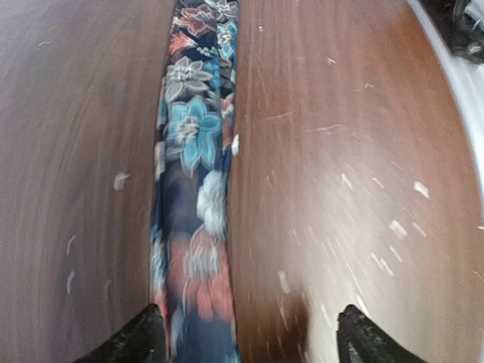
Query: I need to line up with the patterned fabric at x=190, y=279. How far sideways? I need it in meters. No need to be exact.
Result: 0.03 meters left
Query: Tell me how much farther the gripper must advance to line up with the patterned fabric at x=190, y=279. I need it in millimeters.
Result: 26 millimeters
